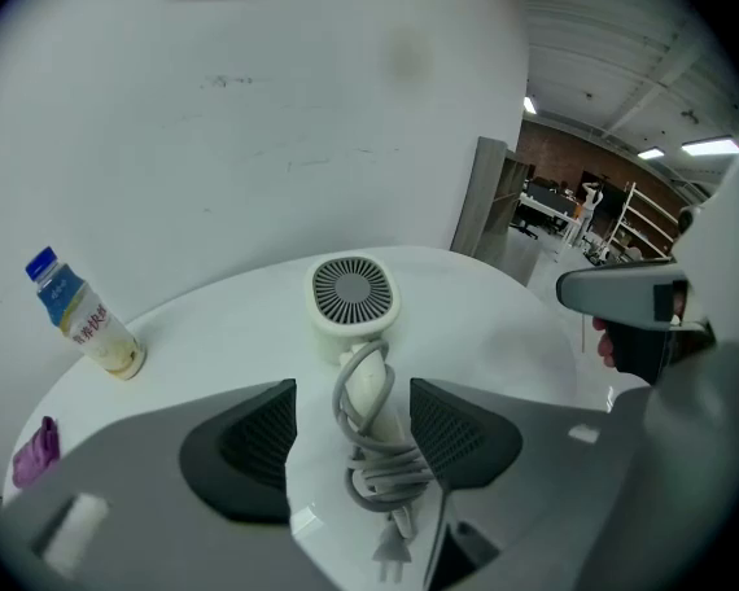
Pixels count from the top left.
The depth of the point at (383, 156) exceeds that of the point at (348, 401) by 29 centimeters.
The point at (424, 182) has a depth from the camera of 60 centimeters.
The distance of the point at (254, 174) from the point at (406, 165) is about 42 centimeters.
From where the picture was taken, the point at (392, 165) is about 46 centimeters away.
The point at (254, 174) lies at roughly 26 centimeters from the camera.
Of the point at (406, 165) and the point at (392, 149), nearest the camera position is the point at (392, 149).
